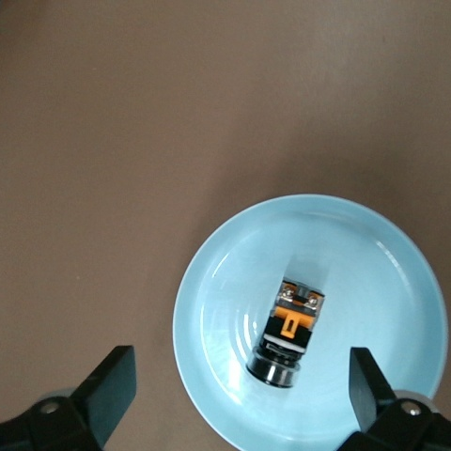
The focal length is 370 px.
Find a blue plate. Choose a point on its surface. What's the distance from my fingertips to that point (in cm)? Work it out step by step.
Where the fingertips would meet: pixel (243, 367), depth ≈ 16.4 cm
Blue plate: pixel (329, 243), depth ≈ 26.1 cm
Forward = object depth − fingertip depth = 26.1 − 16.4 = 9.7 cm
Right of the fingertips ≈ 5.6 cm
Down from the fingertips ≈ -5.2 cm
Distance = √(forward² + right² + down²) = √(9.7² + 5.6² + (-5.2)²) = 12.3 cm
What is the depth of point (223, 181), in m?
0.276
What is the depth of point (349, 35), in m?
0.277
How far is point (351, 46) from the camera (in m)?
0.277
